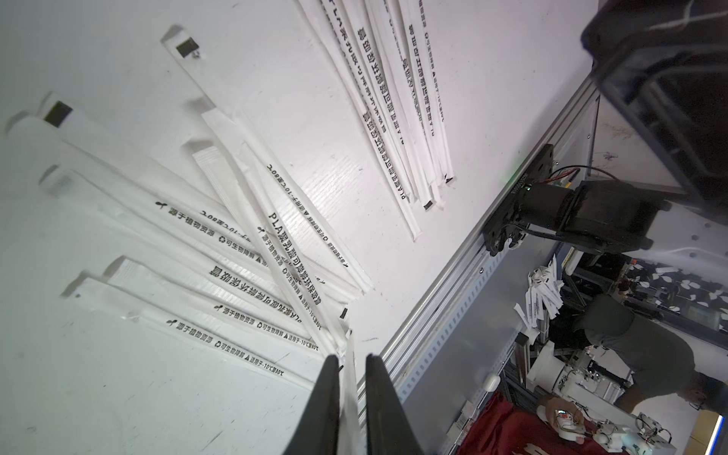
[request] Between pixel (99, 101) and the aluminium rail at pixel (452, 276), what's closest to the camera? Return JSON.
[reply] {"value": "pixel (99, 101)"}
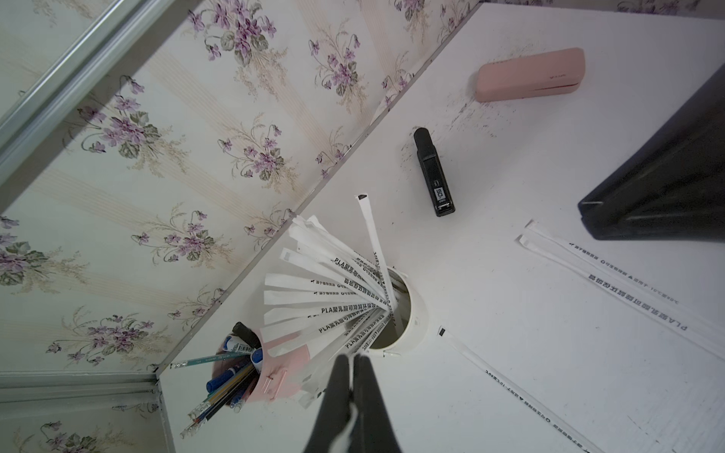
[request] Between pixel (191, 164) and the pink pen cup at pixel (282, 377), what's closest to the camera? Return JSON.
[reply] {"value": "pink pen cup at pixel (282, 377)"}
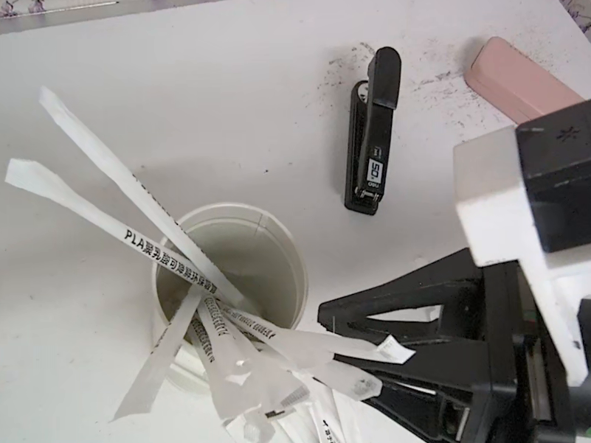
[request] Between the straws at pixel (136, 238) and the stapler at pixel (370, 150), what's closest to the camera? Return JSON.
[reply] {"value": "straws"}
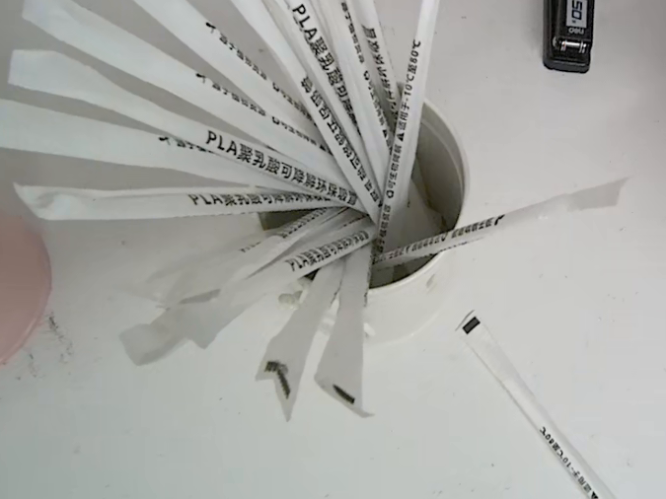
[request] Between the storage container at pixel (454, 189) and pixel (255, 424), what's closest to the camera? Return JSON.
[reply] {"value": "storage container at pixel (454, 189)"}
